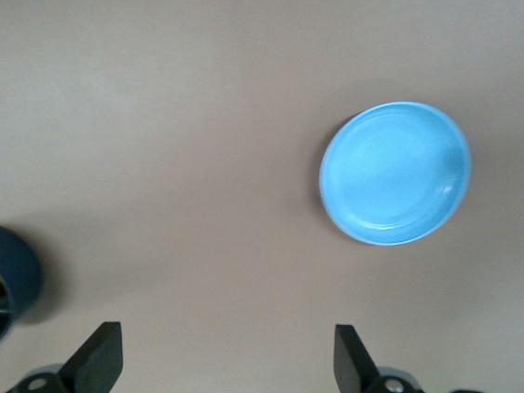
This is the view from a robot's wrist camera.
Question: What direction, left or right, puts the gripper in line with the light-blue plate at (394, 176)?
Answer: Right.

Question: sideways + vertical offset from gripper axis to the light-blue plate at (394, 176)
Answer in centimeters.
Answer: Right by 20.9 centimeters, up by 5.1 centimeters.

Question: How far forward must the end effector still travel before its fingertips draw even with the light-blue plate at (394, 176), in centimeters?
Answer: ~34.5 centimeters.

